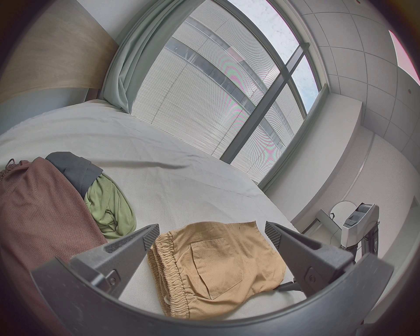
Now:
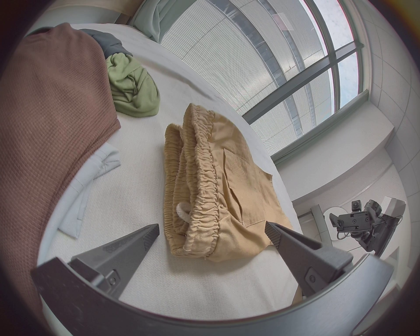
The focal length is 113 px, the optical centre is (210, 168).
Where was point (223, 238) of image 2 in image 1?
[192, 311]
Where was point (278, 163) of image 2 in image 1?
[269, 186]
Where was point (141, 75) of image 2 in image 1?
[114, 205]
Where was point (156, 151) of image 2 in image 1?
[143, 262]
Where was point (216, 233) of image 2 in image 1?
[187, 310]
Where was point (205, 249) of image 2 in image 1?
[183, 317]
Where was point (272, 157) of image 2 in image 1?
[260, 184]
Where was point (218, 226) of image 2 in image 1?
[188, 307]
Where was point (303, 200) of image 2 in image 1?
[305, 211]
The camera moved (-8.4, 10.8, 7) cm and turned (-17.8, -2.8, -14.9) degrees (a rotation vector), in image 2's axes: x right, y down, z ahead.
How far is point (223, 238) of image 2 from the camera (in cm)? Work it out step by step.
Same point in image 1: (192, 311)
Lens distortion: too large to triangulate
Estimated depth ≈ 8.8 cm
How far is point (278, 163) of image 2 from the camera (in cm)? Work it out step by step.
Same point in image 1: (269, 186)
Lens distortion: too large to triangulate
Estimated depth ≈ 186.3 cm
